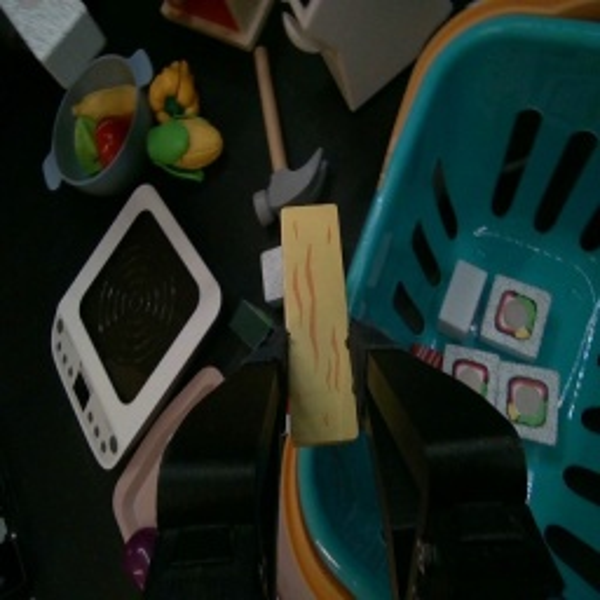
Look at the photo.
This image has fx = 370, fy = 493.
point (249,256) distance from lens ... 0.38 m
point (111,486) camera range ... 0.38 m
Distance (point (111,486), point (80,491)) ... 0.04 m
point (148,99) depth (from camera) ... 0.44 m
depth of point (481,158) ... 0.27 m
